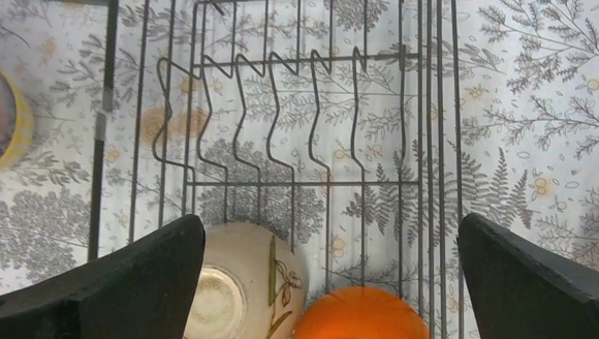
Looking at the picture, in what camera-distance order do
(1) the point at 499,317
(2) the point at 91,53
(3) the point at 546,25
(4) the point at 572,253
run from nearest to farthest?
(1) the point at 499,317, (4) the point at 572,253, (3) the point at 546,25, (2) the point at 91,53

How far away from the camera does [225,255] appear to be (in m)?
0.33

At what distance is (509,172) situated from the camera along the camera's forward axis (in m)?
0.36

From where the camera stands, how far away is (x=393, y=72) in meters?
0.40

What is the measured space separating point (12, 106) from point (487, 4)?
44.0 cm

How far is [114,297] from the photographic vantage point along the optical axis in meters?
0.09

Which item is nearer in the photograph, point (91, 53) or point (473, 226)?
point (473, 226)

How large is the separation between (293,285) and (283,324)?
0.03 metres

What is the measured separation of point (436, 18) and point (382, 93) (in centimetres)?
8.4

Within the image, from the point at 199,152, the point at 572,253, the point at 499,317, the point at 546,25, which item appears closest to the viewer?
the point at 499,317

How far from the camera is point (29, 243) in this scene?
0.47 meters

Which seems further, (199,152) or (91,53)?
(91,53)

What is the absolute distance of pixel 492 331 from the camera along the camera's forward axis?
4.54 inches

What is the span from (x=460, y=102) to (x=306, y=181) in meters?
0.15

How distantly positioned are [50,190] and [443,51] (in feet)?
1.35

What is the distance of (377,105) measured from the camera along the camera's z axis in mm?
398

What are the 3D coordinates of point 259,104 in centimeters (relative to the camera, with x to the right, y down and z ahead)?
(-3.7, -6.1, 42.6)

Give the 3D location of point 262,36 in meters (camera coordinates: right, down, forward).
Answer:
(-0.035, -0.127, 0.433)

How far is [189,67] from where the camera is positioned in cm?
44.9

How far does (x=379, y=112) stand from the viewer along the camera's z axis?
15.62 inches

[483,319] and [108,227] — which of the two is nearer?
[483,319]

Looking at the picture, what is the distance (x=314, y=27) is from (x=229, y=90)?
3.95 inches

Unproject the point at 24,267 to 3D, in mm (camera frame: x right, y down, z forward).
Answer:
(-278, 99, 470)
